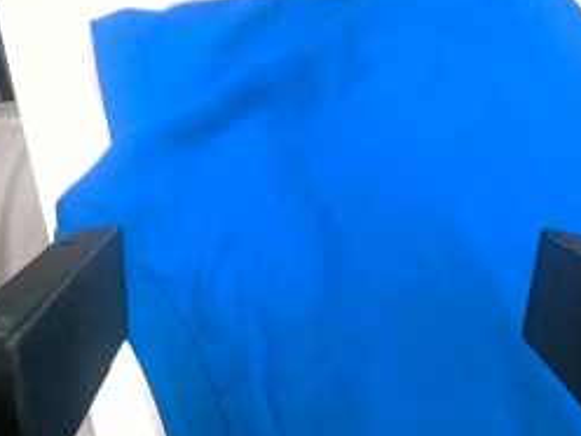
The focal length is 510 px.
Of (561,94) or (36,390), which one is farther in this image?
(561,94)

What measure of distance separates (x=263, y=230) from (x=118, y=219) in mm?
49

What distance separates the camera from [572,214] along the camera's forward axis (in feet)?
0.586

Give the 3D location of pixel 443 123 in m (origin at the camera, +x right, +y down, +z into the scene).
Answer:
(0.058, -0.036, 0.193)

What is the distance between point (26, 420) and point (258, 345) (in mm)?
95

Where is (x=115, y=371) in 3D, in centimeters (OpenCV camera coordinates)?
(-5.2, 4.6, 15.0)

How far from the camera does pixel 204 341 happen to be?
0.153 metres

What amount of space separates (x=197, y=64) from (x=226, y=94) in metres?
0.019

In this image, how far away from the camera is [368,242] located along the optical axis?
170mm

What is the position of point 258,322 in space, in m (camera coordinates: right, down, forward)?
(-0.010, 0.032, 0.157)

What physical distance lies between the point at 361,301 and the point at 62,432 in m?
0.105

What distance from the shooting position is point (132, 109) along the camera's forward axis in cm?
18.9

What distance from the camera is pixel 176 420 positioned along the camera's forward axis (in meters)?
0.143

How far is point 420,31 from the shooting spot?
8.37 inches

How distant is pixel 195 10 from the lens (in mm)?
214

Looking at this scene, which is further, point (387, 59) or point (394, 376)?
point (387, 59)

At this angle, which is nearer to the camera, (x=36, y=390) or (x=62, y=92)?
(x=36, y=390)

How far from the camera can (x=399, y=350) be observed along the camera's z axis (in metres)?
0.155

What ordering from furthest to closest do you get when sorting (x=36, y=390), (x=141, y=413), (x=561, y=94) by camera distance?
(x=561, y=94) > (x=141, y=413) > (x=36, y=390)

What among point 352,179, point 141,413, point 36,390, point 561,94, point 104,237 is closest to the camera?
point 36,390

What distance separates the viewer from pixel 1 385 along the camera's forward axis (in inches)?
2.40

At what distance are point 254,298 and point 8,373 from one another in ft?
0.335

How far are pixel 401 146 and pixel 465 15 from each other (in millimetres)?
76
